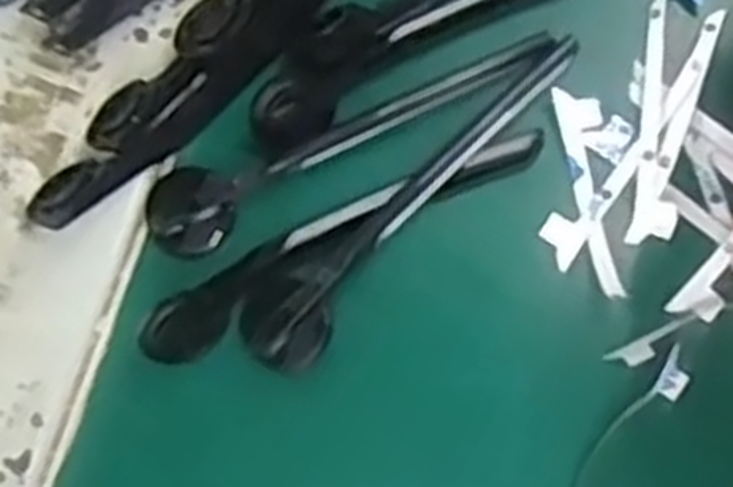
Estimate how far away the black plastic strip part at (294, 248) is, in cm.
20.4
